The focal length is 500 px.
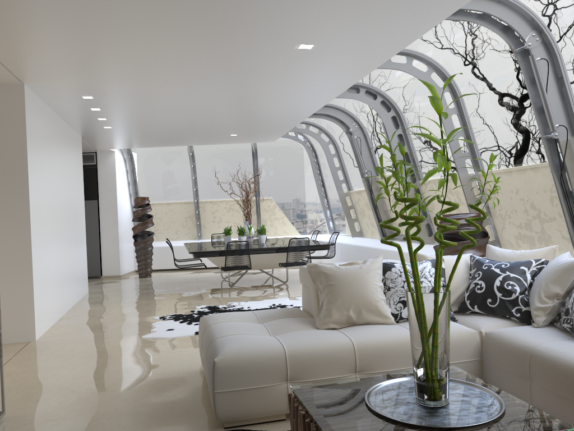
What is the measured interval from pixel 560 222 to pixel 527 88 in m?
1.51

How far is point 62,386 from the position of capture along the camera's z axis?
4023 millimetres

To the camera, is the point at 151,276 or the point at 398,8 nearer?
the point at 398,8

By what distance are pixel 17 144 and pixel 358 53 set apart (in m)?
3.88

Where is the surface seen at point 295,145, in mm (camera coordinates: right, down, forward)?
(199, -1705, 12145)

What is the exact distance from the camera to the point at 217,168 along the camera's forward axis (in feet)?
40.6

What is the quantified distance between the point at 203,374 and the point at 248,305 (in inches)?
120

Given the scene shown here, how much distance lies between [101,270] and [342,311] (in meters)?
9.10

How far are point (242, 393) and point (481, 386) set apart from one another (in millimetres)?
1385

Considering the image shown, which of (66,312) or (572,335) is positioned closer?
(572,335)

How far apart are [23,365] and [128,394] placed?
60.9 inches

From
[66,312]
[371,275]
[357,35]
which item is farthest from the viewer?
[66,312]

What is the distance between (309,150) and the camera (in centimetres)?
1204

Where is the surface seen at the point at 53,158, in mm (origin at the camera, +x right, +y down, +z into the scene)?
(-3242, -790, 6904)

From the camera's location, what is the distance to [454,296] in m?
3.91

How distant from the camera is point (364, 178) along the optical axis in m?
9.28

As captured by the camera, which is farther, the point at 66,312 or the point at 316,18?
the point at 66,312

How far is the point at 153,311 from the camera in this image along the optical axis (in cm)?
712

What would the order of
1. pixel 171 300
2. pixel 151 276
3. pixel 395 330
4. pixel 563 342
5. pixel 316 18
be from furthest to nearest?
pixel 151 276 → pixel 171 300 → pixel 316 18 → pixel 395 330 → pixel 563 342

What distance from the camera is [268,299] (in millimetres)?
7691

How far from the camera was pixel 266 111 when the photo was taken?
25.3 ft

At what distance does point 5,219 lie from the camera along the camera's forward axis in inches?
219

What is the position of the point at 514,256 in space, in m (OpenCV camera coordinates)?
(1.84, 0.33, 4.03)
